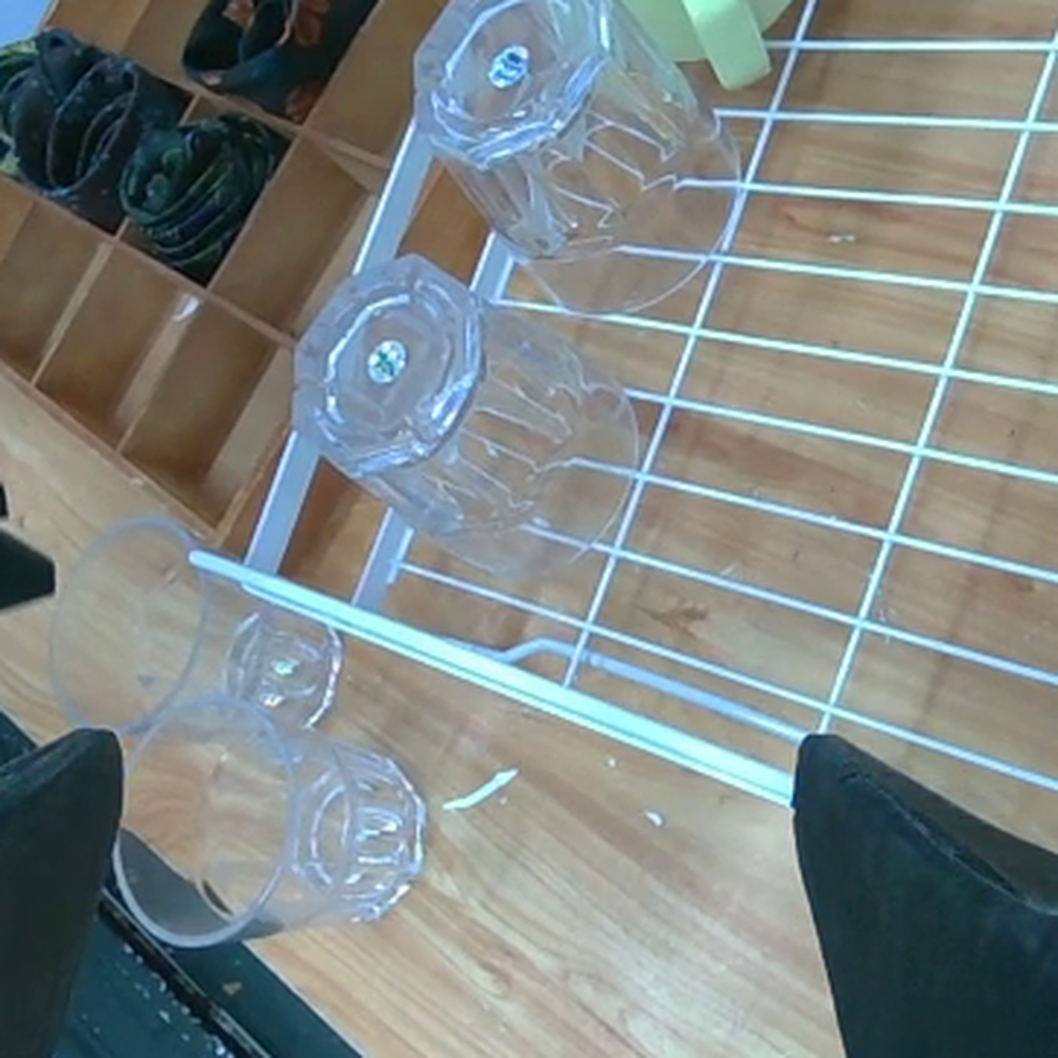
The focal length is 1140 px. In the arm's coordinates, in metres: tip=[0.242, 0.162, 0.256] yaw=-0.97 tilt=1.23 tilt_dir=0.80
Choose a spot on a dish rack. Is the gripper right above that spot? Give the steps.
Dish rack: pixel (966, 389)
Going straight down, the gripper lands at: (862, 884)
Error right in the picture ≈ 0.050 m
Error up in the picture ≈ 0.157 m
Picture right, in the arm's axes = (cos(yaw), sin(yaw)) = (cos(-0.97), sin(-0.97)) = (0.565, -0.825)
Picture up, in the arm's axes = (-sin(yaw), cos(yaw)) = (0.825, 0.565)
Move = error right × picture right + error up × picture up = 0.050 × (0.565, -0.825) + 0.157 × (0.825, 0.565) = (0.158, 0.047) m
New position = tip + move = (0.242, 0.162) + (0.158, 0.047) = (0.400, 0.209) m
Distance to move = √(0.158² + 0.047²) = 0.165 m
Lined up (within 0.02 m)? 0.165 ≥ 0.02, so no
